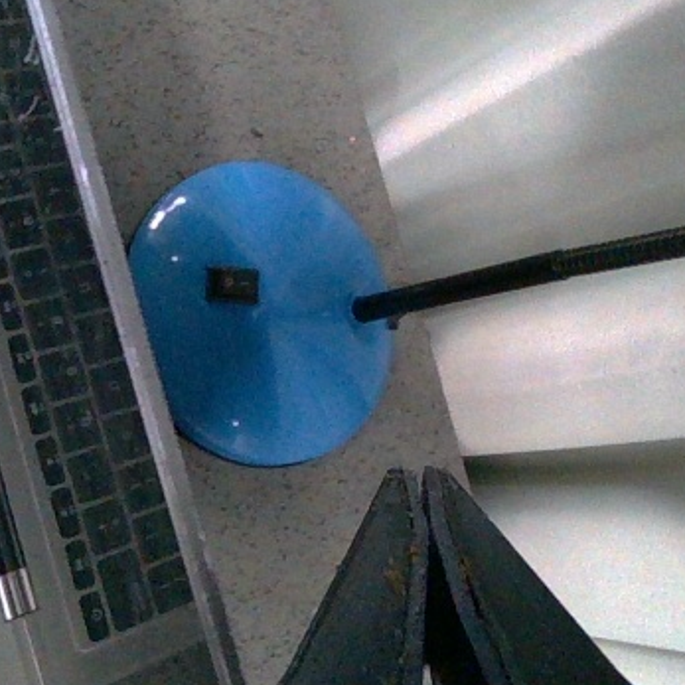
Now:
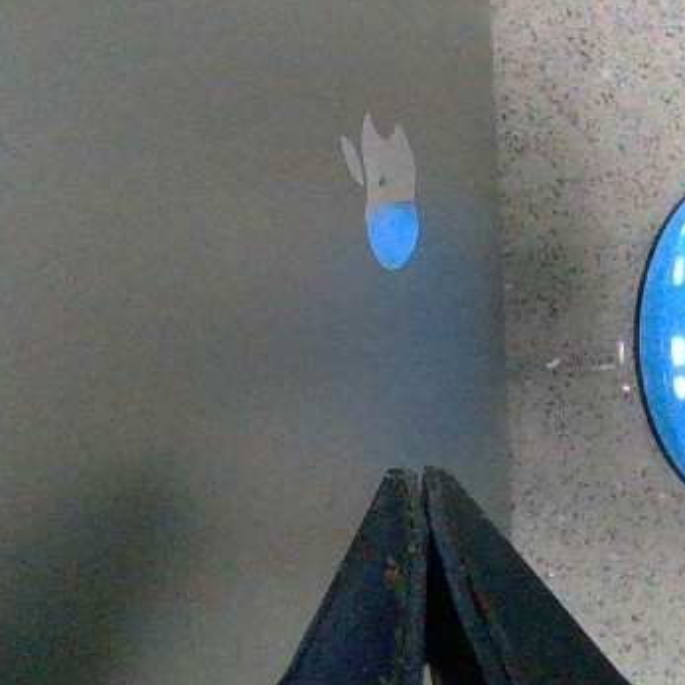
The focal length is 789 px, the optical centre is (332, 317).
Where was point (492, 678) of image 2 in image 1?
on the gripper
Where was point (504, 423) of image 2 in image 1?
out of view
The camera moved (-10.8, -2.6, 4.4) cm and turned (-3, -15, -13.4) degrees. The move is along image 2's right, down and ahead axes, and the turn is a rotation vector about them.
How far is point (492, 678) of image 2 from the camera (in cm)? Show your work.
In image 1: it moves with the camera, so can't triangulate
Depth by eye ≈ 6.7 cm
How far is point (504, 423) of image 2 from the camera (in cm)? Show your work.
In image 1: out of view, so can't triangulate
Depth by eye ≈ 25.2 cm
